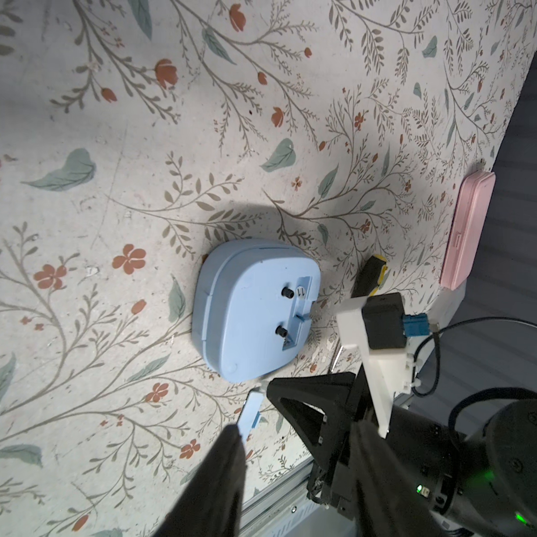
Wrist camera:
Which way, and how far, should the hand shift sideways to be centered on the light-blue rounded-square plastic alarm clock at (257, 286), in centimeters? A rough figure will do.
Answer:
2 centimeters left
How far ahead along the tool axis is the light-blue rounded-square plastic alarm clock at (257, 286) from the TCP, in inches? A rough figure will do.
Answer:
4 inches
